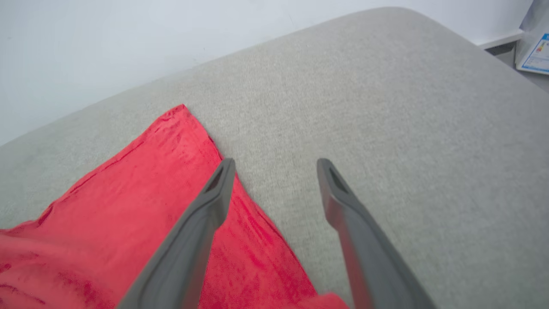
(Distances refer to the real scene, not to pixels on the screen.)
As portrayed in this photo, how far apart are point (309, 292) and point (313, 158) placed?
0.107m

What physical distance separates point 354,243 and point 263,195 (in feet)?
0.415

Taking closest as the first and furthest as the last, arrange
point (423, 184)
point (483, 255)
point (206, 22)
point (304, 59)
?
point (483, 255)
point (423, 184)
point (304, 59)
point (206, 22)

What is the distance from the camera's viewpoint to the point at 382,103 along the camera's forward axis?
21.7 centimetres

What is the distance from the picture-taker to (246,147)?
22.4 centimetres

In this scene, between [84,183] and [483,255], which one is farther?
[84,183]

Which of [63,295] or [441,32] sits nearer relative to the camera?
[63,295]

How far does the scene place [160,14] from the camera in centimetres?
46.4

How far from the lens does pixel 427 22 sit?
0.303m

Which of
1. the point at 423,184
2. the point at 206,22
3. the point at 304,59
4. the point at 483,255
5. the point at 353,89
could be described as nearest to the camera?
the point at 483,255

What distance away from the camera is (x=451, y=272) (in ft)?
0.411

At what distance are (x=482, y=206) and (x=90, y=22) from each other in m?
0.721

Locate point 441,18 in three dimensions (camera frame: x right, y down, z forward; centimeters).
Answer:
(44.2, -35.3, 53.3)

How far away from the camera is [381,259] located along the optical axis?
0.197 ft

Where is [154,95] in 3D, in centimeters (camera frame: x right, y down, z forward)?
(-20.9, -10.0, 36.5)

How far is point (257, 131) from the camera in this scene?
23.4cm

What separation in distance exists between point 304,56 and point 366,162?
0.647ft

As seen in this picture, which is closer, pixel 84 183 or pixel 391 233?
pixel 391 233

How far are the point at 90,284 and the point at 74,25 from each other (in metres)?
0.572

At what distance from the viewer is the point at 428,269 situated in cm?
13.0

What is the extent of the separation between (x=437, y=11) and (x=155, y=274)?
762mm

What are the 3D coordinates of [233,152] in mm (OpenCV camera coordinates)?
(-43, 0, 224)

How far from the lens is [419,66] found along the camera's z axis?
23.9 centimetres
